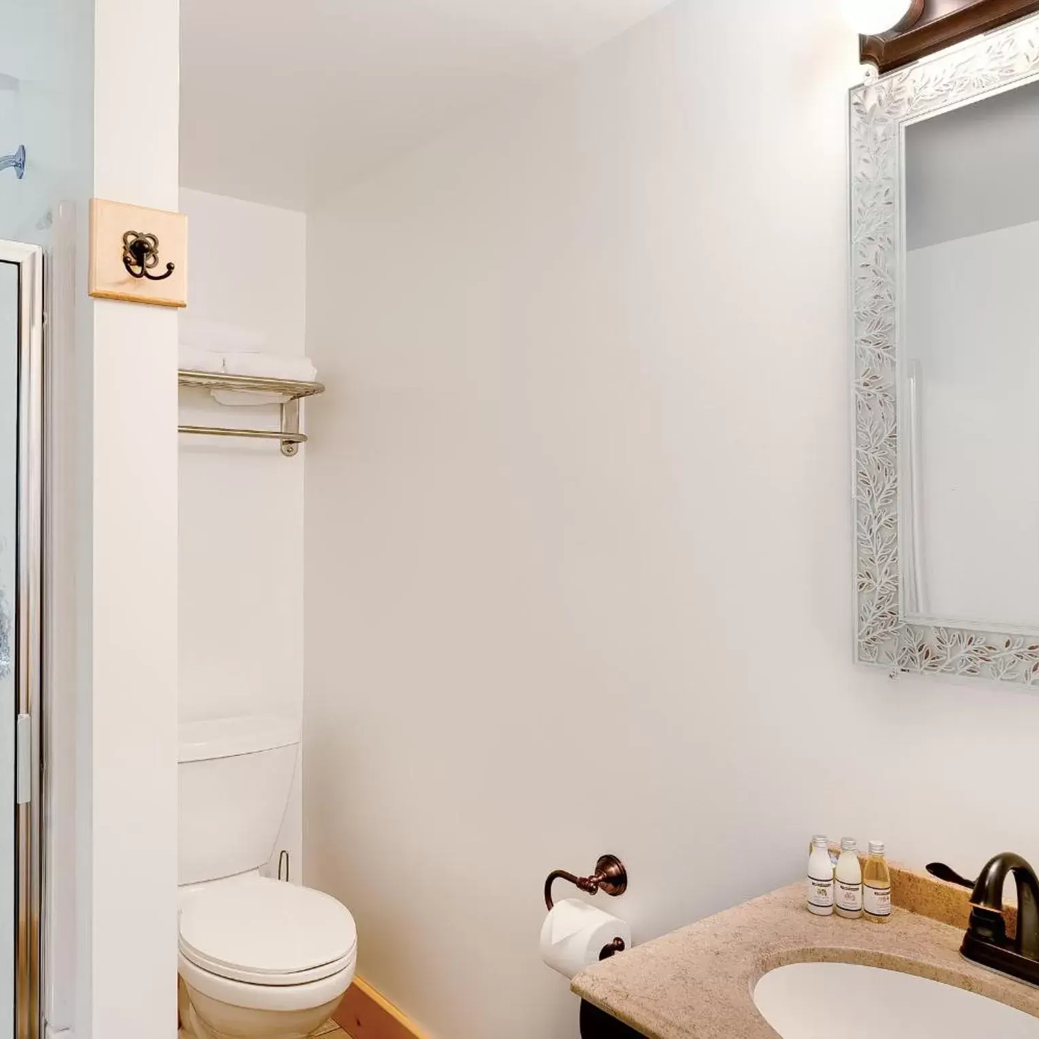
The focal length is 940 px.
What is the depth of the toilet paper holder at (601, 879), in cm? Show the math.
Edges: (543, 888), (627, 872)
Physical size ≈ 16.4 cm
Size in the image = √((627 - 543)² + (888 - 872)²) = 86 px
Distance = focal length × physical size / size in the image = 940 × 16.4 / 86 = 179.3 cm
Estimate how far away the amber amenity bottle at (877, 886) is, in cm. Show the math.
Edges: (876, 840), (877, 921)
Physical size ≈ 11.3 cm
Size in the image = √((877 - 876)² + (921 - 840)²) = 81 px
Distance = focal length × physical size / size in the image = 940 × 11.3 / 81 = 131.1 cm
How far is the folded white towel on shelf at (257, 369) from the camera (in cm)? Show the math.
Edges: (223, 371), (317, 371)
Physical size ≈ 26.5 cm
Size in the image = 317 - 223 = 94 px
Distance = focal length × physical size / size in the image = 940 × 26.5 / 94 = 265.0 cm
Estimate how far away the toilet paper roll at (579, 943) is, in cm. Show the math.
Edges: (538, 942), (631, 942)
Physical size ≈ 16.6 cm
Size in the image = 631 - 538 = 93 px
Distance = focal length × physical size / size in the image = 940 × 16.6 / 93 = 167.8 cm
